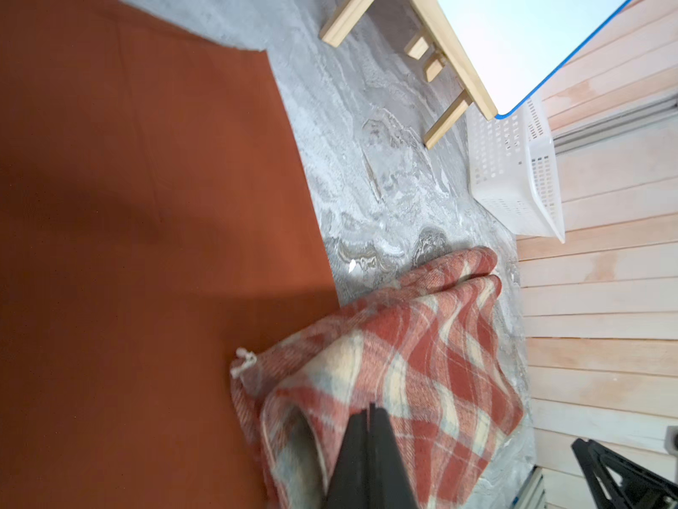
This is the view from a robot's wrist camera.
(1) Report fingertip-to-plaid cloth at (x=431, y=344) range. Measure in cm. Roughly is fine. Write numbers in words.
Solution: Nineteen centimetres
